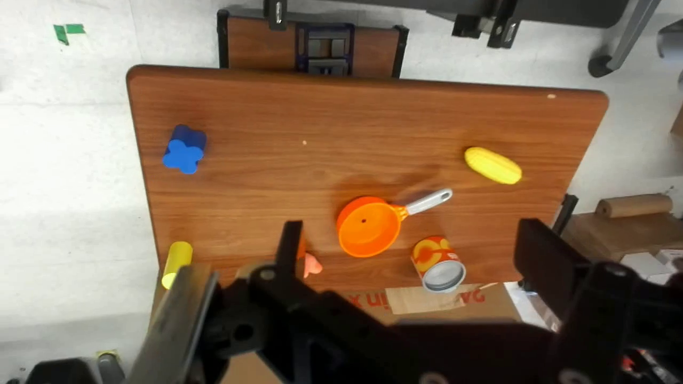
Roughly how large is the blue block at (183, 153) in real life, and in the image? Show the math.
Physical size ≈ 4.7 cm
Opposite edges: (178, 169), (192, 129)
Apparent size = √((192 - 178)² + (169 - 129)²) = 42 px
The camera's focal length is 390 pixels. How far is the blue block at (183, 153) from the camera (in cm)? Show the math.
Distance from the camera = focal length × physical size / apparent size = 390 × 4.7 / 42 = 43.6 cm
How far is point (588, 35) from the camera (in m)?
1.186
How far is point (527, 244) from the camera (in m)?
0.153
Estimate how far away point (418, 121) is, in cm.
48.5
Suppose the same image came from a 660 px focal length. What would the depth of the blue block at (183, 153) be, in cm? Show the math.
Distance from the camera = focal length × physical size / apparent size = 660 × 4.7 / 42 = 73.9 cm
